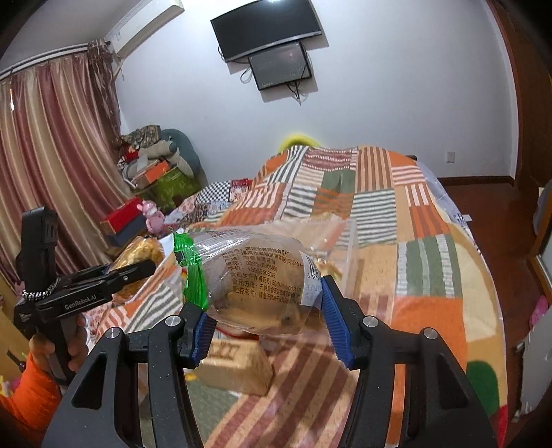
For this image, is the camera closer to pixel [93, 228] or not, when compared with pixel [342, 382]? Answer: No
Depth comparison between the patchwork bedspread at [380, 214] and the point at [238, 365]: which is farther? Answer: The patchwork bedspread
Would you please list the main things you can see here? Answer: There are a bed with a patchwork cover, packaged items, a clear bin, curtains, a pile of toys, a wall-mounted screen and black gripper parts.
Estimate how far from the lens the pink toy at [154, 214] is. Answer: Roughly 1.09 metres
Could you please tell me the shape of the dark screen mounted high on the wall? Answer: Flat and rectangular
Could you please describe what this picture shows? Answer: A gripper reaches over a bed with a patterned patchwork cover and several packaged items, in a room with curtains and a wall-mounted screen.
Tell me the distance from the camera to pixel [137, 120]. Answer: Roughly 1.69 metres
